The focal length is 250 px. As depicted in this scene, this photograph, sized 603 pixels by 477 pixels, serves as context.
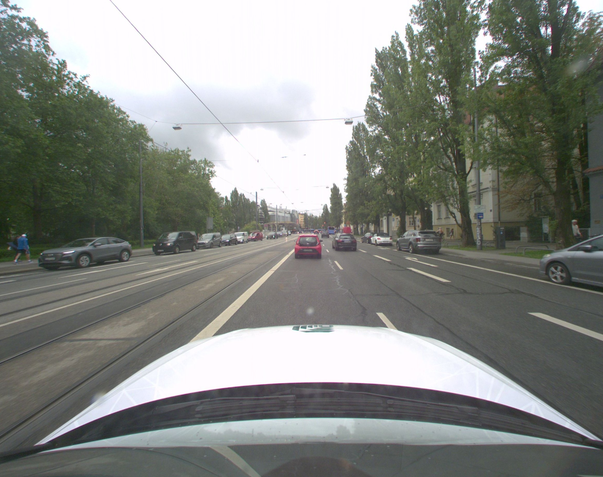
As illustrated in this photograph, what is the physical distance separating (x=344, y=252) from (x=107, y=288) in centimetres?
1494

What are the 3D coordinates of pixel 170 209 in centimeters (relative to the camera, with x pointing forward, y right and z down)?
(4244, -2180, -478)

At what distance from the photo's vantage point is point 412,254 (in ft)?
55.6

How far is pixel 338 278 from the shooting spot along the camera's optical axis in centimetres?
827

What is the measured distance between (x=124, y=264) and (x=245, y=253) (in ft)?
24.1

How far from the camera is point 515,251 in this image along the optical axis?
586 inches

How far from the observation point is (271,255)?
1706cm

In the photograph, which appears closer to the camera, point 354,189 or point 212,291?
point 212,291

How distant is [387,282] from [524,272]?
19.4 ft

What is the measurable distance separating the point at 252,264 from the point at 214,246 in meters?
19.3

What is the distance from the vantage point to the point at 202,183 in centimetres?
5289

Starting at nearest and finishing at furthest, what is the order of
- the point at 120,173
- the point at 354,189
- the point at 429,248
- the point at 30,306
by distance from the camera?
1. the point at 30,306
2. the point at 429,248
3. the point at 120,173
4. the point at 354,189

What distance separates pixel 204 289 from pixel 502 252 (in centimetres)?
1735

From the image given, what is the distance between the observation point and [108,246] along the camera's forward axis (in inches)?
597

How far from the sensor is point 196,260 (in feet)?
50.5

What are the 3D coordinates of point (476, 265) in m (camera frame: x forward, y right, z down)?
(11.40, 8.11, 1.20)

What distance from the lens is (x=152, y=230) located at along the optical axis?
133 feet

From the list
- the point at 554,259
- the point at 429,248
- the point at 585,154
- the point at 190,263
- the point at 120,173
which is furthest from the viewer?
the point at 120,173

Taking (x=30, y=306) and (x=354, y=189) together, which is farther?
(x=354, y=189)

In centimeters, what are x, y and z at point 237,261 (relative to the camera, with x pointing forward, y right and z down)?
(1374, -341, 122)

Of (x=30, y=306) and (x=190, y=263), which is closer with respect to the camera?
(x=30, y=306)

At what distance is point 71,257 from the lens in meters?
13.0

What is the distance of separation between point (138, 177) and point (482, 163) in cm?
3255
